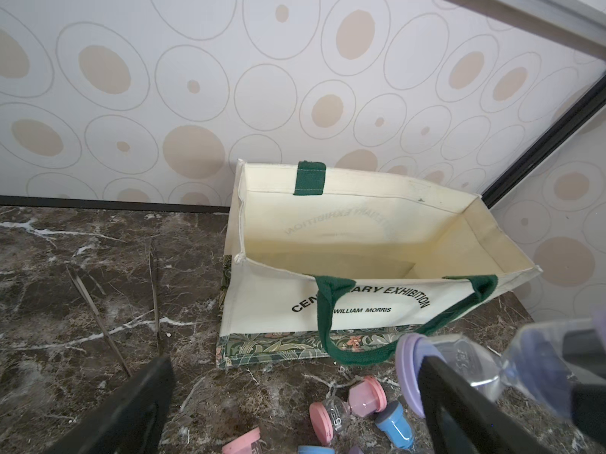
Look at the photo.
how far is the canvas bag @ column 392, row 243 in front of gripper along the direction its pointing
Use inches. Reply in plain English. The canvas bag: 11.1 in.
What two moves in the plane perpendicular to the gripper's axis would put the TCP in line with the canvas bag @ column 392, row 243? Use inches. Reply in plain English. It's 6.0 in to the right and 4.5 in down in the gripper's frame.
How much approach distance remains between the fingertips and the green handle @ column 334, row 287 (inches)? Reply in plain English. Still 4.0 in.
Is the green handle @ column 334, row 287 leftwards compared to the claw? No
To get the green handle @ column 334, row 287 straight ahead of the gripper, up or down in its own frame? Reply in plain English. It's down.
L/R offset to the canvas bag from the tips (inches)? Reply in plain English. That's 6.0 in to the right.
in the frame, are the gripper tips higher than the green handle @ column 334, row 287 No.
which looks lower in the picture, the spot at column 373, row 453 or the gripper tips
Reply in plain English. In the picture, the spot at column 373, row 453 appears lower than the gripper tips.
